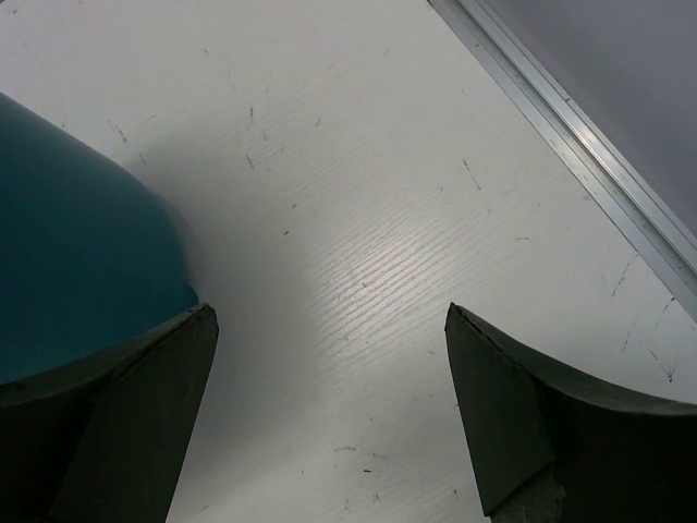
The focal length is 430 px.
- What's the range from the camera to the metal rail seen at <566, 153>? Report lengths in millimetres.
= 294
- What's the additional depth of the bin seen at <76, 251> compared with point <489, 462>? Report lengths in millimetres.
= 102
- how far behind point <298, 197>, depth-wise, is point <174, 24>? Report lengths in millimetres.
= 57
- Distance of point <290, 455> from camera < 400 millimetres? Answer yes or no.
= Yes.
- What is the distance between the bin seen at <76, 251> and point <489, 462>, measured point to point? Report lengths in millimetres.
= 204
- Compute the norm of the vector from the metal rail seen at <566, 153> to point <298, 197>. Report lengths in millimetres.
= 195
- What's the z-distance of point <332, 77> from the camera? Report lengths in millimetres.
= 340
